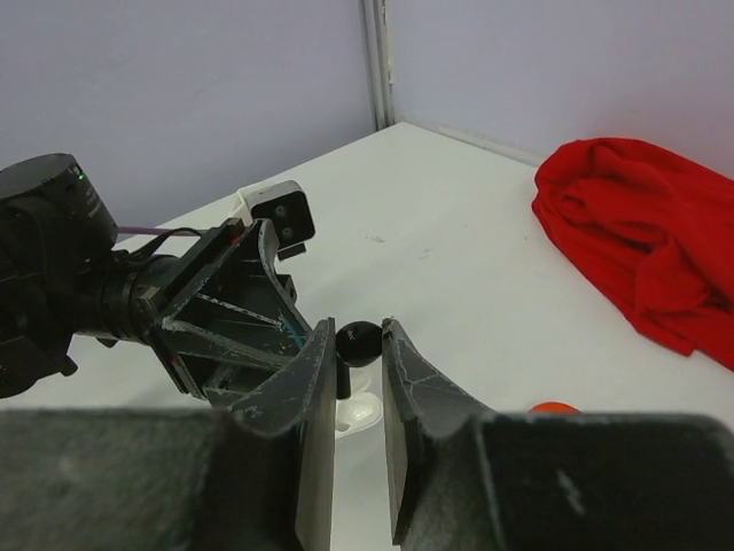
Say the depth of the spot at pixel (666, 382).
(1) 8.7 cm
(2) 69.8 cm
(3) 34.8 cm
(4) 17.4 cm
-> 3
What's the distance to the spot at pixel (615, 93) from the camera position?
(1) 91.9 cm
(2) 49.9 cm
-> 2
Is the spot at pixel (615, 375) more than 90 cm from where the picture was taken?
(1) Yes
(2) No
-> 2
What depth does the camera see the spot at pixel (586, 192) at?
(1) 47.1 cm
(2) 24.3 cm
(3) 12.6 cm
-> 1
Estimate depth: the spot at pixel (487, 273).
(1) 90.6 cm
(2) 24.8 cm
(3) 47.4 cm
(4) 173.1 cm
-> 3
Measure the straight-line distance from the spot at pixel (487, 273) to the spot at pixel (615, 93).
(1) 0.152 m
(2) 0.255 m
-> 2
